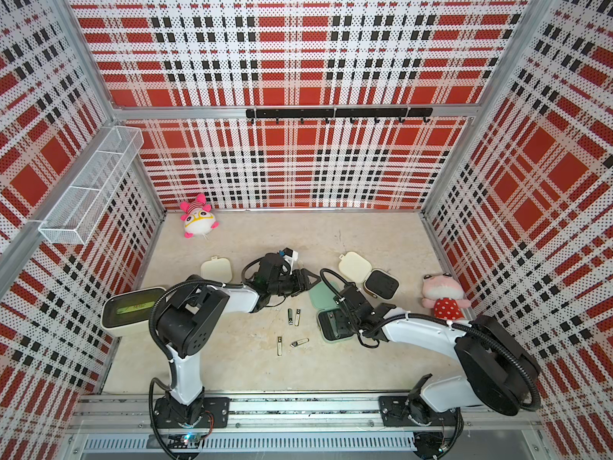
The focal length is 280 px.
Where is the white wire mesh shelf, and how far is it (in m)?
(73, 218), 0.698 m
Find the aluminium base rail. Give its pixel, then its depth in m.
(281, 425), 0.742 m
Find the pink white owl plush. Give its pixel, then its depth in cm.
(198, 218), 110.4 cm
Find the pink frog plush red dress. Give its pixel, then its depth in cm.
(443, 294), 91.9 cm
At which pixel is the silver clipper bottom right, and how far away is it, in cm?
(298, 342), 86.5 cm
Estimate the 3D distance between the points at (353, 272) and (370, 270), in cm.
6.4
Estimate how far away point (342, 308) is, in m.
0.729
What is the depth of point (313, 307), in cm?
93.9
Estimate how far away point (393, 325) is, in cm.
59.4
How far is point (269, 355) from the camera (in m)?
0.853
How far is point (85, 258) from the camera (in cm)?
80.9
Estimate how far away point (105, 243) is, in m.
0.902
